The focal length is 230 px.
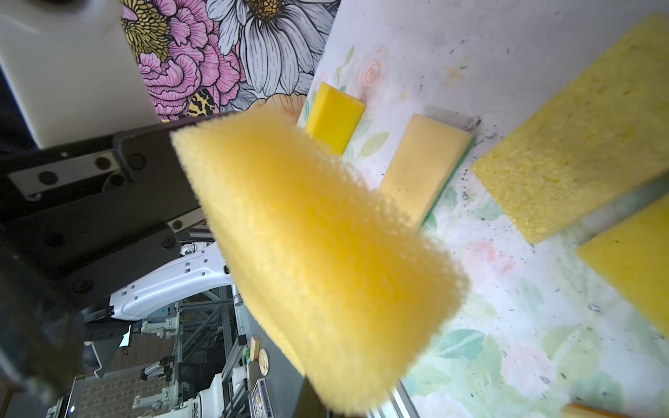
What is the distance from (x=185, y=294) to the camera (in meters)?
0.359

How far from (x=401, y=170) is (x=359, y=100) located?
157 mm

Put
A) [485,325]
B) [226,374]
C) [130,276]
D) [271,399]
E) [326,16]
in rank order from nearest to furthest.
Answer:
[130,276]
[485,325]
[326,16]
[271,399]
[226,374]

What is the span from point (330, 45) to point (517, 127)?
37.9 centimetres

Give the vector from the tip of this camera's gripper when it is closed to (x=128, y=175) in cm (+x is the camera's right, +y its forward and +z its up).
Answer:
(-10.0, 2.4, 7.2)

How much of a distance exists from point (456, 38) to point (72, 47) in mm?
306

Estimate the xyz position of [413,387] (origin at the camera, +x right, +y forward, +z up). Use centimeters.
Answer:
(9.6, 26.3, -17.4)

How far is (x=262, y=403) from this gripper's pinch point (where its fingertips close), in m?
0.614

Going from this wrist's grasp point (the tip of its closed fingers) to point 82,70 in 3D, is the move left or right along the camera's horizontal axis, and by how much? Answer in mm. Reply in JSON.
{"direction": "left", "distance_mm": 98}

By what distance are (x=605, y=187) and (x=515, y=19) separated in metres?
0.158

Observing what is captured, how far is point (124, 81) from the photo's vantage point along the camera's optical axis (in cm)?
10.8

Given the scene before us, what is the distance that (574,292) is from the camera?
167 millimetres

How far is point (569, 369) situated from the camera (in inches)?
6.54

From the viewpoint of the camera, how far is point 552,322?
175 mm

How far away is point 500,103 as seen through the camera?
0.693 ft

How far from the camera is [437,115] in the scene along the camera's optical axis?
0.855 feet

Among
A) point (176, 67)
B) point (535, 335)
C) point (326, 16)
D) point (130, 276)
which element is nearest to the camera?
point (130, 276)

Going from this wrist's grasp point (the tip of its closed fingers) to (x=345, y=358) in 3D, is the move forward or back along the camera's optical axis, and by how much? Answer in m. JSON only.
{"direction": "back", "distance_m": 0.042}

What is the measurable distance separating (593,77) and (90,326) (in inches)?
24.40

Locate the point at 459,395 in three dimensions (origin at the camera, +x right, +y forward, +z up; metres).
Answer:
(0.126, 0.224, -0.156)

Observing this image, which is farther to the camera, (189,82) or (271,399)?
(271,399)

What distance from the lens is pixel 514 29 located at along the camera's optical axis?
207 mm

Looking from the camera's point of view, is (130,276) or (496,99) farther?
(496,99)

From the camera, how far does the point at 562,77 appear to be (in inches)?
7.05

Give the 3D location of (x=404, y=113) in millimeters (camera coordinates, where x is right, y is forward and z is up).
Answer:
(97, 297, 128)

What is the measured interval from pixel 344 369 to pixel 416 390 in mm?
249

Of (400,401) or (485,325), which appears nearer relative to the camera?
(485,325)
